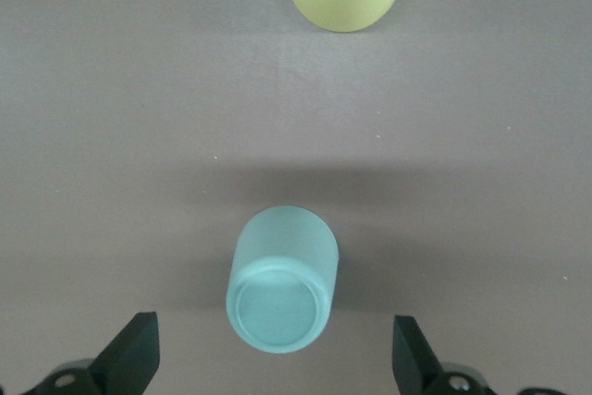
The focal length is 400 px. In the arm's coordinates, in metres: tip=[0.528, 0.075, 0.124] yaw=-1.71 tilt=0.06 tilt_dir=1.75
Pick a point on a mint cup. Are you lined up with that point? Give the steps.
Mint cup: at (283, 280)
Spot straight below the gripper: (288, 285)
Gap right in the image ≈ -0.002 m
Gap up in the image ≈ 0.003 m
Image right, in the arm's axes = (cos(yaw), sin(yaw)) = (cos(-1.71), sin(-1.71)) = (-0.139, -0.990)
Image up, in the arm's axes = (-sin(yaw), cos(yaw)) = (0.990, -0.139)
Move = gap right * image right + gap up * image up = -0.002 * (-0.139, -0.990) + 0.003 * (0.990, -0.139) = (0.003, 0.002) m
New position = tip + move = (0.528, 0.075) + (0.003, 0.002) = (0.531, 0.077) m
Length of the move = sqrt(0.003^2 + 0.002^2) = 0.004 m
Lined up (within 0.02 m)? 0.004 < 0.02, so yes
